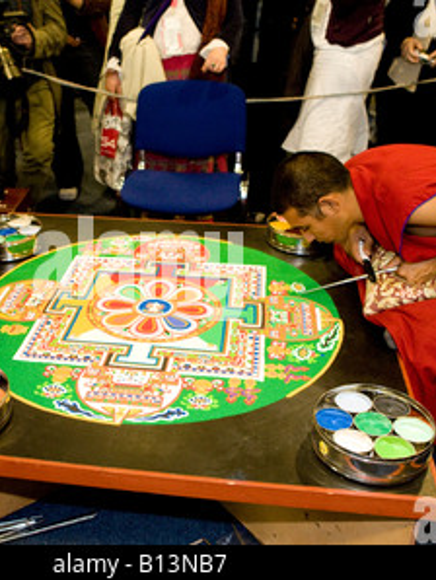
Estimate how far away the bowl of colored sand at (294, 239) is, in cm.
221.3
